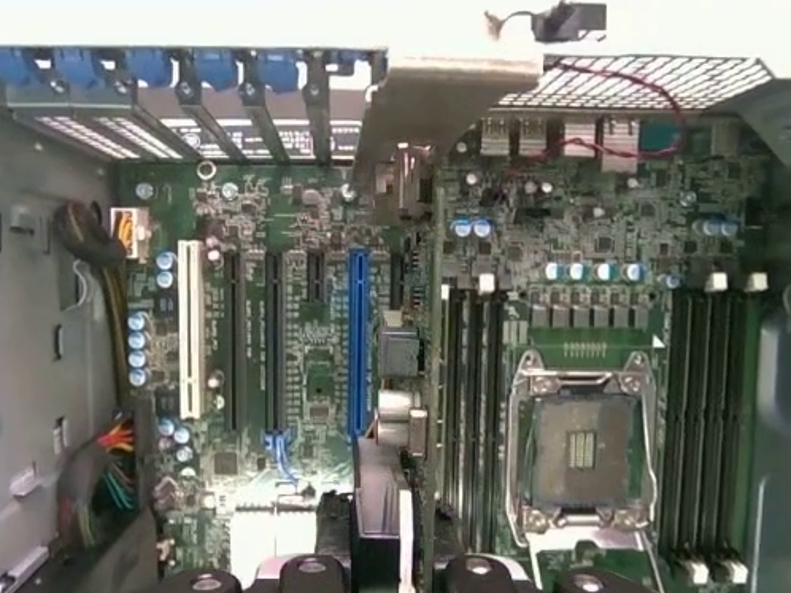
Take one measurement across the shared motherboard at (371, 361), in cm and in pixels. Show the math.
Actual size: about 31.4 cm
Endpoints: (128, 355), (749, 371)
Size in the image = sqrt((749 - 128)^2 + (371 - 355)^2) = 621 px
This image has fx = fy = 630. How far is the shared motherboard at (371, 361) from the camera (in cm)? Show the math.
Depth = focal length * actual size / size in the image = 630 * 31.4 / 621 = 31.9 cm
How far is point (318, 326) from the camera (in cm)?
31.3
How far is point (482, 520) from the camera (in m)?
0.320
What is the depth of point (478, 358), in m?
0.313
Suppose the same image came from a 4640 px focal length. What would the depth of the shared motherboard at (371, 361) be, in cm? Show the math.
Depth = focal length * actual size / size in the image = 4640 * 31.4 / 621 = 234.6 cm
